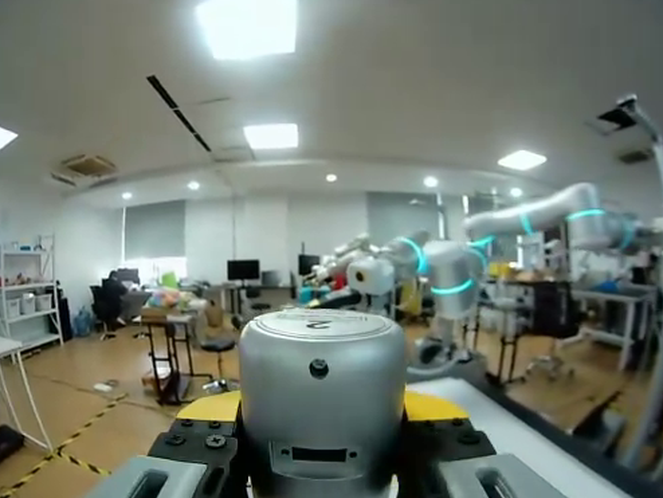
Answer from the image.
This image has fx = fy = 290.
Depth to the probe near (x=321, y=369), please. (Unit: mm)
69 millimetres
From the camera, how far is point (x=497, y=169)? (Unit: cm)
423.8 centimetres
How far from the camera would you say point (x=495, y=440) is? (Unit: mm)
383 millimetres
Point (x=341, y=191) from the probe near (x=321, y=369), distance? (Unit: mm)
5526 millimetres
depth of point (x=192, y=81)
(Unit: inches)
73.3 inches
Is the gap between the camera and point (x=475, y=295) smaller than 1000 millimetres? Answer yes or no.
yes
